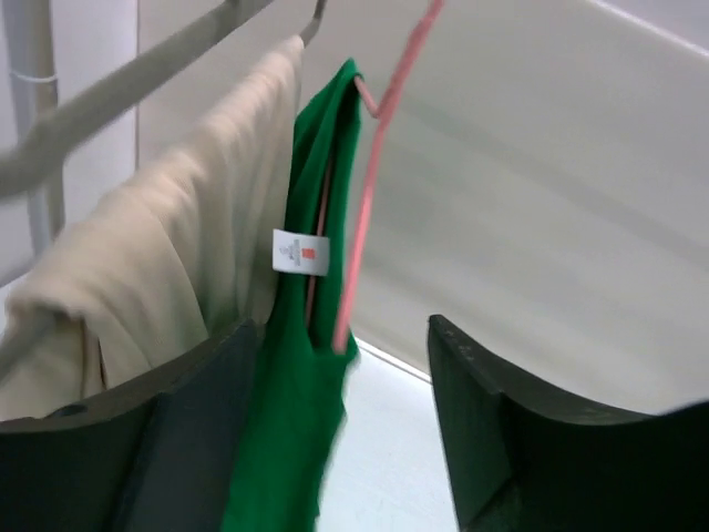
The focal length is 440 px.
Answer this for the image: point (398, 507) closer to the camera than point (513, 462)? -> no
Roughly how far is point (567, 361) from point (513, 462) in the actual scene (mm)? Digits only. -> 654
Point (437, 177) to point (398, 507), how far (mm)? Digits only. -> 434
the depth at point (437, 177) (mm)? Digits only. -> 572
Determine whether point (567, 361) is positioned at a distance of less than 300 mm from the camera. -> no
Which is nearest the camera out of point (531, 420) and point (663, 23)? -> point (531, 420)
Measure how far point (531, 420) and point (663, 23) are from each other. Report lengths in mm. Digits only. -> 504
